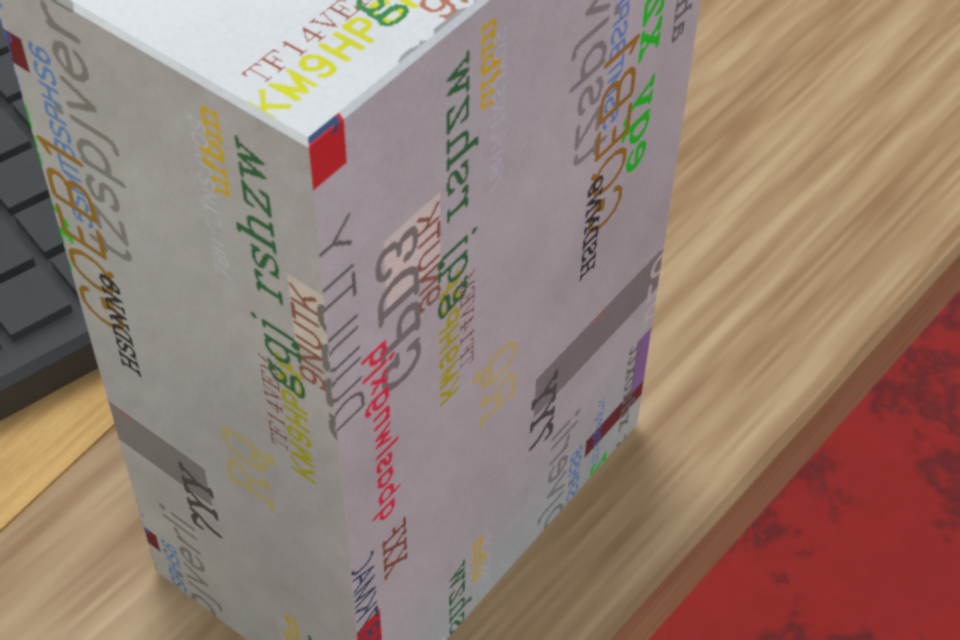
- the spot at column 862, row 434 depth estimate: 1252 millimetres
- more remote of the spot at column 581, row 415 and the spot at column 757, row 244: the spot at column 757, row 244
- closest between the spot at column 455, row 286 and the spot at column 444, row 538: the spot at column 455, row 286
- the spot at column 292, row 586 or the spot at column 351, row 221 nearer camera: the spot at column 351, row 221
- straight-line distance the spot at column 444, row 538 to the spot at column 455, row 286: 73 millimetres
